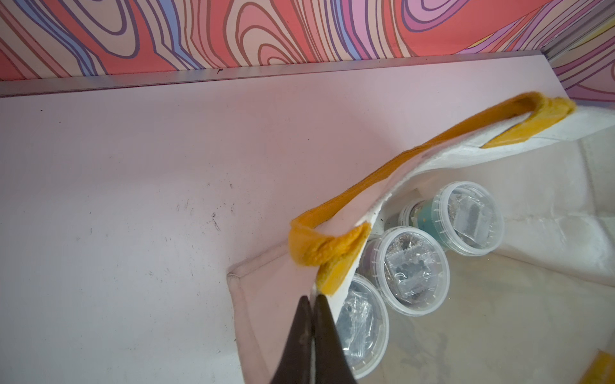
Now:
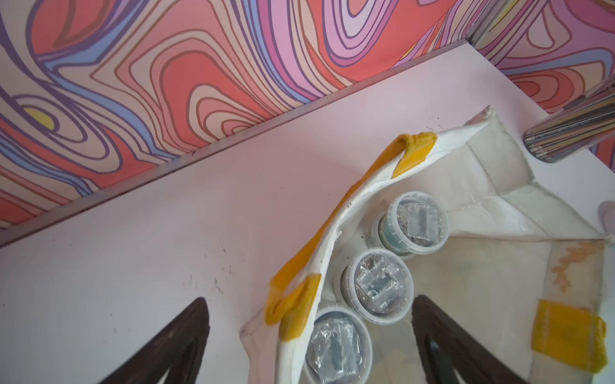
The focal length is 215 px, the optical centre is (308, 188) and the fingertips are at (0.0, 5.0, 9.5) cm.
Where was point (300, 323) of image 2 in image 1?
[339, 277]
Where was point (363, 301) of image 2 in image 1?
[388, 281]
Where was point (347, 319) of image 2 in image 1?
[366, 295]
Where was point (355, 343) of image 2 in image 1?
[369, 324]
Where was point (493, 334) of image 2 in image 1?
[521, 369]
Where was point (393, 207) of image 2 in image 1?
[445, 192]
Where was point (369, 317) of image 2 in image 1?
[390, 301]
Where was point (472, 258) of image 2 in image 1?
[509, 280]
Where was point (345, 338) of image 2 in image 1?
[359, 315]
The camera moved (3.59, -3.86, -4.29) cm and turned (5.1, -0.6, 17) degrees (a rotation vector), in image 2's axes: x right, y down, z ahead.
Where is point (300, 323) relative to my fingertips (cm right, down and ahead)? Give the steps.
In image 1: (339, 277)
Lens distortion: small
Without the rotation = (339, 277) rotated by (-5.1, 0.6, -17) degrees = (371, 286)
Shift in x = 371 - 300 = 71 px
Pixels from centre = 371 - 308 = 63 px
Depth = (focal length × move right - pixels from centre × move ahead) / shift = (215 × 3.59 - 63 × (-4.29)) / 71 = (771.85 - (-270.27)) / 71 = 1042.12 / 71 = 14.7 cm
Right of the camera ≈ -0.5 cm
Down from the camera ≈ 8.7 cm
Offset = (right, down, depth) - fingertips = (-0.5, 8.7, 14.7) - (0.0, 5.0, 9.5) = (-0.5, 3.7, 5.2) cm
Is that point where the fingertips would close? no
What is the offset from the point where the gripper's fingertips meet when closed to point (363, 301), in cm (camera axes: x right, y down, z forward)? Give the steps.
In image 1: (388, 281)
Lens distortion: small
Without the rotation = (388, 281) rotated by (-5.1, 0.6, -17) degrees = (421, 275)
Shift in x = 421 - 363 = 58 px
Pixels from centre = 421 - 308 = 113 px
Depth = (focal length × move right - pixels from centre × move ahead) / shift = (215 × 3.59 - 113 × (-4.29)) / 58 = (771.85 - (-484.77)) / 58 = 1256.62 / 58 = 21.7 cm
Right of the camera ≈ 5.6 cm
Down from the camera ≈ 10.7 cm
Offset = (right, down, depth) - fingertips = (5.6, 10.7, 21.7) - (0.0, 5.0, 9.5) = (5.6, 5.7, 12.2) cm
Is that point where the fingertips would close? no
